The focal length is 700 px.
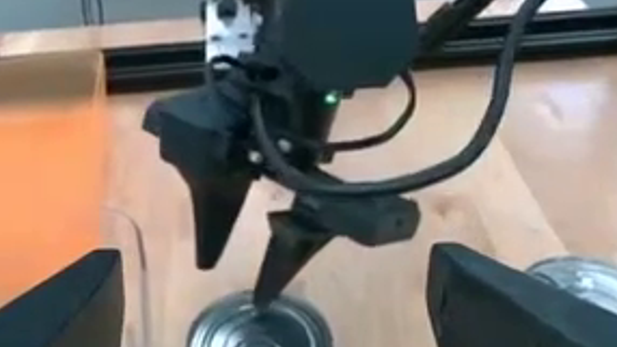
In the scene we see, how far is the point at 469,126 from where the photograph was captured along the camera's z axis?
0.651 m

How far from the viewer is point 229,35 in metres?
0.753

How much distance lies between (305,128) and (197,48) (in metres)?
0.410

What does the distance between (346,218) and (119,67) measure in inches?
17.25

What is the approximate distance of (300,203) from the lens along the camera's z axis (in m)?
0.388

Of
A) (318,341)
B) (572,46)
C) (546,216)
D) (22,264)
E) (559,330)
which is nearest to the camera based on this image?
(559,330)

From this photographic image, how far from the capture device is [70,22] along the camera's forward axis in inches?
107.87

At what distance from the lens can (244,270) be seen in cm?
50.4

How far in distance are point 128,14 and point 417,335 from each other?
8.344 ft

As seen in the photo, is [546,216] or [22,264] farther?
[546,216]

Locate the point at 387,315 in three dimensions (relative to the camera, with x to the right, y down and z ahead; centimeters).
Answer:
(4.9, 9.2, 46.9)

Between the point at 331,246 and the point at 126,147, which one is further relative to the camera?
the point at 126,147

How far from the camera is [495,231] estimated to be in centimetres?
53.7

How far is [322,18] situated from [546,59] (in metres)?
0.501

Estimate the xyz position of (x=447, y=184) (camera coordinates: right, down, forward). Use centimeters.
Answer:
(10.8, 0.8, 58.1)

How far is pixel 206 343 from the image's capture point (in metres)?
0.404

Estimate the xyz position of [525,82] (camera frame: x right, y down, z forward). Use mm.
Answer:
(206, -89, 710)

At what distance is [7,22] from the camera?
276.3cm

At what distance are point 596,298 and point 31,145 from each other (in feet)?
1.574

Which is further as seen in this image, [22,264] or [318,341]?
[22,264]

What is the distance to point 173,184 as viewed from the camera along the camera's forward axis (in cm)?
58.5

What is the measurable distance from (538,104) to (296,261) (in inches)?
14.47

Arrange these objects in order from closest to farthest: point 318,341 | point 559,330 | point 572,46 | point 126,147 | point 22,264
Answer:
1. point 559,330
2. point 318,341
3. point 22,264
4. point 126,147
5. point 572,46
